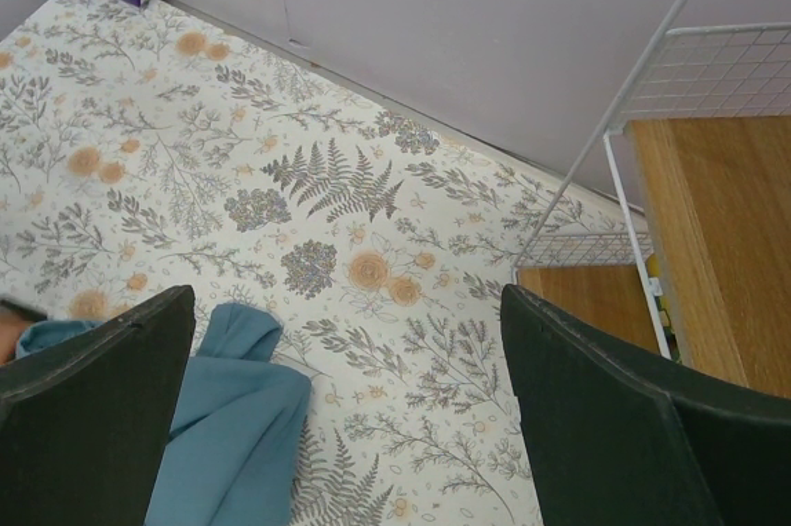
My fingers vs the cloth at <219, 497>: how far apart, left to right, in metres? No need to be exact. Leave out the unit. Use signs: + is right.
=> -0.10
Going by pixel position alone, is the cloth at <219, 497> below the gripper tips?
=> yes
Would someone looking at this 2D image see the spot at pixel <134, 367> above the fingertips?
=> no
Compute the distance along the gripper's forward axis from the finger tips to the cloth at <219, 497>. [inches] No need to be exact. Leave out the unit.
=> 1
